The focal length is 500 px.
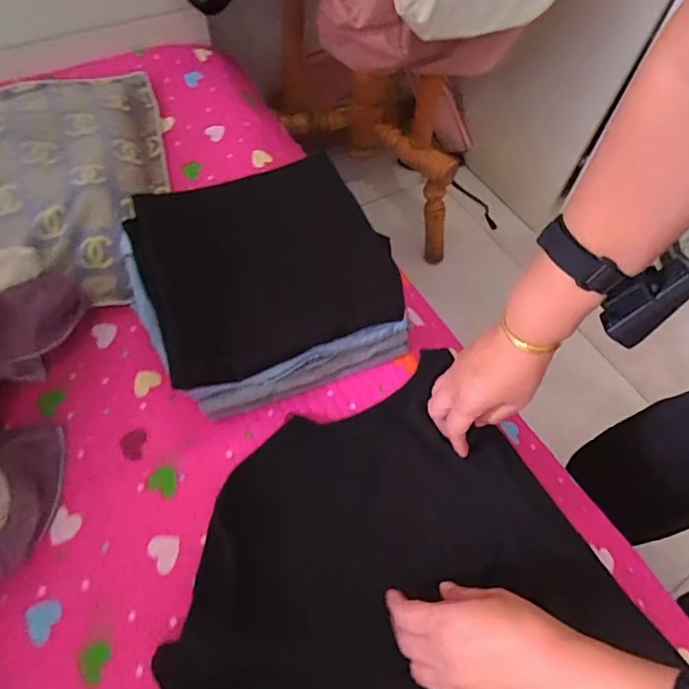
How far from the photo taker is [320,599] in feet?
1.467

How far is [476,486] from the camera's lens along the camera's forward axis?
0.502 m

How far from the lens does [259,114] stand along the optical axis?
818 mm

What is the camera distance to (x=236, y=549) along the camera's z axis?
0.457 meters

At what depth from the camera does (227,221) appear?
0.540m

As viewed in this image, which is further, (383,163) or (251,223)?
(383,163)

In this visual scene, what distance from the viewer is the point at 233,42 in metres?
0.906

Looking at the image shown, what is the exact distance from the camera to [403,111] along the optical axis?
4.423 ft

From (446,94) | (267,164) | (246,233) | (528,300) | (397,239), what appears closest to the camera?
(528,300)

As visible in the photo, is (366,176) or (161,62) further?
(366,176)

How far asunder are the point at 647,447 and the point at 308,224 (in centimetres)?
57.3

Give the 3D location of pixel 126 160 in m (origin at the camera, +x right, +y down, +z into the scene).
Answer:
(-0.287, -0.242, 0.660)

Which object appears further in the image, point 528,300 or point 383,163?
point 383,163

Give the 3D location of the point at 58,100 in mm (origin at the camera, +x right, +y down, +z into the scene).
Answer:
(-402, -343, 707)

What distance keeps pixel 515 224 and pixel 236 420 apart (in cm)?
101.0

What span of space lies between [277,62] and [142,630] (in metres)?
0.978

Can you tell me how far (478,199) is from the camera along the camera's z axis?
1303 millimetres

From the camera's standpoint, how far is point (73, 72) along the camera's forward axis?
77.9 cm

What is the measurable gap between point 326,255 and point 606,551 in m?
0.434

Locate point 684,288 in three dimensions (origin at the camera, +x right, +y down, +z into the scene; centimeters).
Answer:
(24.3, -4.0, 35.9)

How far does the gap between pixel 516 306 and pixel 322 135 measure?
81.4cm

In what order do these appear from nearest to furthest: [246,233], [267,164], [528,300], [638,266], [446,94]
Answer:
[638,266] → [528,300] → [246,233] → [267,164] → [446,94]

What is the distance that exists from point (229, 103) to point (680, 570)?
1.096m
